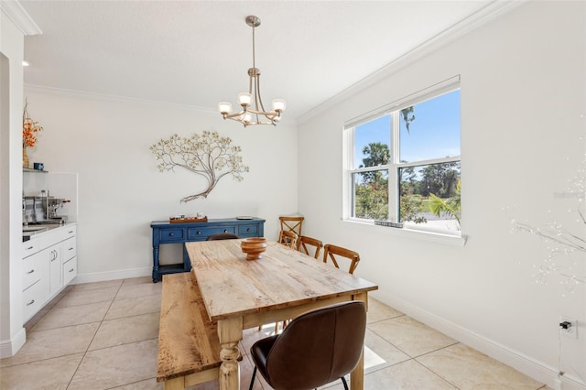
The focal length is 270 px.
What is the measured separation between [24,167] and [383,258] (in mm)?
4426

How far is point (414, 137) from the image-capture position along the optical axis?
288 cm

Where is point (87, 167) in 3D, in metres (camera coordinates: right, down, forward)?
(-2.94, -0.40, 3.82)

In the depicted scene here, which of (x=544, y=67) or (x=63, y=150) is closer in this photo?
(x=544, y=67)

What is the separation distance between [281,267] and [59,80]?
3711 millimetres

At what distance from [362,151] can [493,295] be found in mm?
2202

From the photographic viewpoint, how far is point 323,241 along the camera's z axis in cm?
437

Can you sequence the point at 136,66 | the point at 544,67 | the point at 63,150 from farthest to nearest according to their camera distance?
the point at 63,150
the point at 136,66
the point at 544,67

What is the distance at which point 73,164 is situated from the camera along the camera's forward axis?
3.75 meters

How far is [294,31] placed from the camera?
91.5 inches

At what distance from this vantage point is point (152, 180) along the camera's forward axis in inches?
164

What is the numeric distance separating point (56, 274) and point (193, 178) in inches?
82.1

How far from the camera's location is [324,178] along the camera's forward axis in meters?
4.31

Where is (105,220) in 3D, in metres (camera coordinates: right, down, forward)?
(-2.74, 0.37, 3.90)

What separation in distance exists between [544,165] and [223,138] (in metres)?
4.06

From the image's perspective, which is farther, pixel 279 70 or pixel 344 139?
pixel 344 139

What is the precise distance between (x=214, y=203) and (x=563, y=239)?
13.7 feet

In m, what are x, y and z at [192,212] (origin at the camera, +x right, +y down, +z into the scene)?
(-1.65, 0.29, 4.40)

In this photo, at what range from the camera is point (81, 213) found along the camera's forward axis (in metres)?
3.78

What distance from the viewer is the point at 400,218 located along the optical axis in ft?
9.95

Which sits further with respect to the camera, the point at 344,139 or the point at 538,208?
the point at 344,139

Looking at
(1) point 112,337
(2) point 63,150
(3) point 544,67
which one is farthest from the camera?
(2) point 63,150

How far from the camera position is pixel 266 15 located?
2.11 meters
